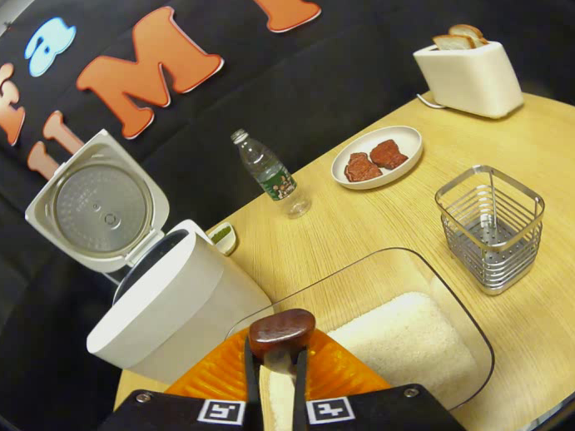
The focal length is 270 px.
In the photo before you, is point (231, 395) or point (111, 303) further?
point (111, 303)

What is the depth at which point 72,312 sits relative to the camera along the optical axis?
65.0 centimetres

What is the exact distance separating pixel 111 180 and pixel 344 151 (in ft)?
1.629

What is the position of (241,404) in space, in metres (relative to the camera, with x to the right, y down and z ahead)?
(-0.013, 0.068, 0.063)

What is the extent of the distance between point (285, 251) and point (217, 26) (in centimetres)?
64.6

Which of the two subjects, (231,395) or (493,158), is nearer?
(231,395)

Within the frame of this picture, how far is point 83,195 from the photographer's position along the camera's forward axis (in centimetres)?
36.5

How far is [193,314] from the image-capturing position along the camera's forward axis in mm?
254

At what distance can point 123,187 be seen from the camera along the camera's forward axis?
1.341ft

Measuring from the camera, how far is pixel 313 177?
66.5cm

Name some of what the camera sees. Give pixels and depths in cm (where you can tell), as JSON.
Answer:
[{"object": "small dish", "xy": [223, 236], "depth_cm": 67.8}, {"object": "wooden spoon", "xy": [281, 329], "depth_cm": 10.8}, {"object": "clear glass dish", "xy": [470, 321]}, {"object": "white rice cooker", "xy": [175, 309], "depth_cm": 24.0}, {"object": "water bottle", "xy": [269, 173]}, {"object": "wire chopstick holder", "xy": [491, 228]}]

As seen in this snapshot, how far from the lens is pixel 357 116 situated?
2.254 ft

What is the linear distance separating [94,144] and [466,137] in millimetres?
674

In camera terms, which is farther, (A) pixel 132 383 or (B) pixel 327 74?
(B) pixel 327 74

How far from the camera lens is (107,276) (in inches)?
35.90

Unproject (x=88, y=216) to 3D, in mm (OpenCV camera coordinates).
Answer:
(-358, 4, 382)

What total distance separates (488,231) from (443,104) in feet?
1.360

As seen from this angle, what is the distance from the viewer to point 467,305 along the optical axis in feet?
0.721
